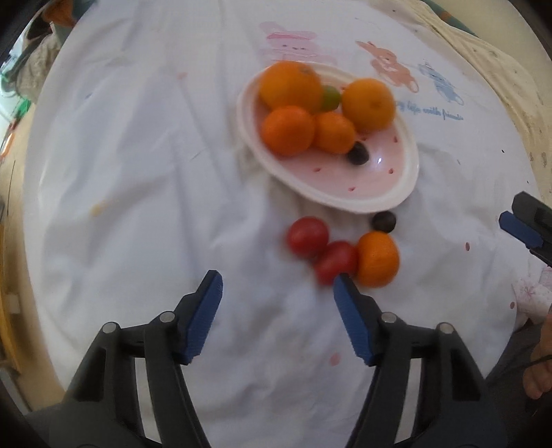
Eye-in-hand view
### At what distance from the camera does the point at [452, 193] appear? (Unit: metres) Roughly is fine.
0.20 metres.

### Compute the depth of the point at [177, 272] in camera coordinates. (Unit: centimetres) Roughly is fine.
13 centimetres.

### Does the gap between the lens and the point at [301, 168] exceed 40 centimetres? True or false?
False.

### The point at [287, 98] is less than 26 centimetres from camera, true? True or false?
True.

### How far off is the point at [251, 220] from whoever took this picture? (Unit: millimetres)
154 millimetres.

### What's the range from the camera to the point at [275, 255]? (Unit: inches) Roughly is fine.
6 inches.

